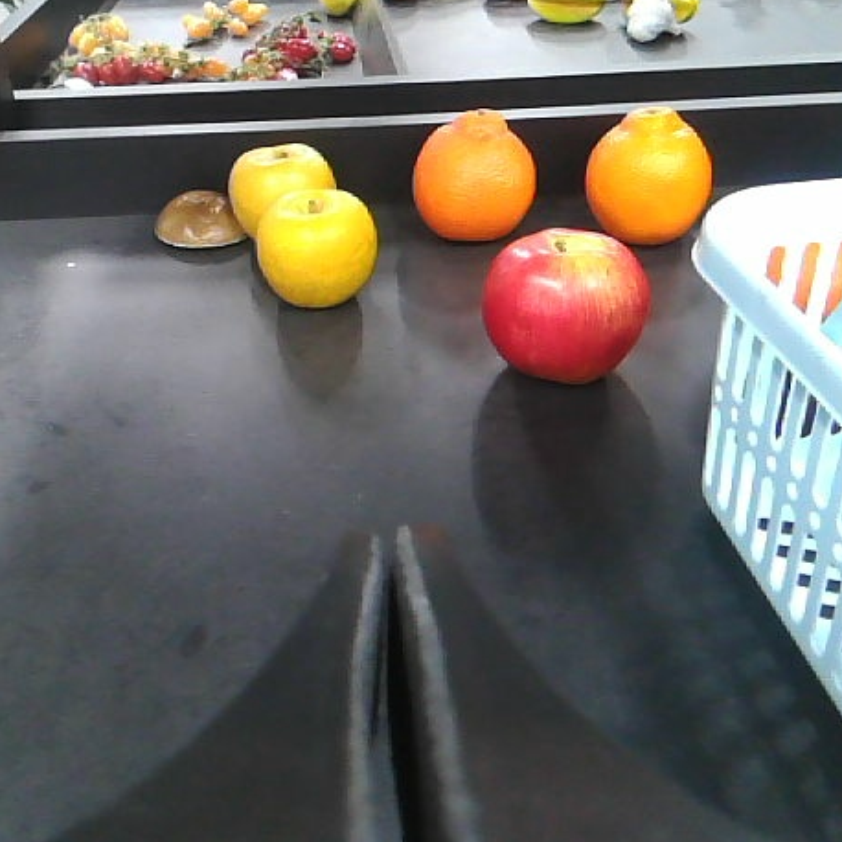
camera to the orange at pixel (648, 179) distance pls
64.4cm
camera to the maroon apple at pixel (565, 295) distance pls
48.8cm
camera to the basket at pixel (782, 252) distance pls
39.7cm
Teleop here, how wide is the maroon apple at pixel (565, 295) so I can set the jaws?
9.1cm
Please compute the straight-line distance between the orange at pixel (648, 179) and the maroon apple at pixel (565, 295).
20.3cm
